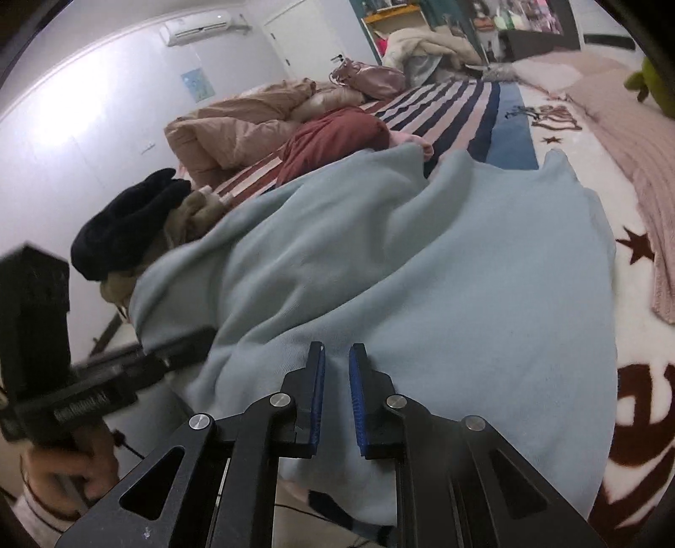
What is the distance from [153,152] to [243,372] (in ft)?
8.41

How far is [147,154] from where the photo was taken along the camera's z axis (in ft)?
5.44

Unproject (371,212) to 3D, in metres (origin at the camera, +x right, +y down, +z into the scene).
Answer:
(0.025, -0.048, 0.162)

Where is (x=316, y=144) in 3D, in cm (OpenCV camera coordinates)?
(-2.0, -16.5, 27.1)

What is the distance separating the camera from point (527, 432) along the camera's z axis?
0.07m

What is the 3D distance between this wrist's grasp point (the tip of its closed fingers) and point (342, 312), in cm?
2.3

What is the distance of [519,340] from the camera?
9.8cm

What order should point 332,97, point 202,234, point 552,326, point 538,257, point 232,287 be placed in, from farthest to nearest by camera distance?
point 332,97
point 202,234
point 232,287
point 538,257
point 552,326

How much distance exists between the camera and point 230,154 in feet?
2.16

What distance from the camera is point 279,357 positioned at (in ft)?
0.40

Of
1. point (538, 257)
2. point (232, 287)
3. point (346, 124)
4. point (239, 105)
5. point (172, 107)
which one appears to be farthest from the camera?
point (172, 107)

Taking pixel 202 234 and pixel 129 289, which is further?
pixel 202 234

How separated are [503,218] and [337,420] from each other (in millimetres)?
164

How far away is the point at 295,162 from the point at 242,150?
0.51 m

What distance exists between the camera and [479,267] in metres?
0.14

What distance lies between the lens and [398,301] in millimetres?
135

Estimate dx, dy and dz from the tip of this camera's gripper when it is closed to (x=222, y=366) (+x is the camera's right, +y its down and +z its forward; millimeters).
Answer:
(-64, 9, 4)

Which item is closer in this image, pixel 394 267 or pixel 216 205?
pixel 394 267

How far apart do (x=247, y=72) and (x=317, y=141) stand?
328.7 cm

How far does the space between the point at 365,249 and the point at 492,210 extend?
102 millimetres

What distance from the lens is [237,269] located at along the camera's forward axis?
0.543 ft

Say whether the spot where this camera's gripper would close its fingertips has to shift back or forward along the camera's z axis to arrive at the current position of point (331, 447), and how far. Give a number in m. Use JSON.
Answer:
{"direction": "back", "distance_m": 0.036}

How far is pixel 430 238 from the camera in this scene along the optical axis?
0.529 feet

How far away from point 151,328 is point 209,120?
28.71 inches

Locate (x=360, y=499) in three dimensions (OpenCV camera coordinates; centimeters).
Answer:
(1.1, 8.7, 7.8)

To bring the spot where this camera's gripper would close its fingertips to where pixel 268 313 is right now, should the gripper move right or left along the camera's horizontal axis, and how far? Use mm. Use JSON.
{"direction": "left", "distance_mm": 37}
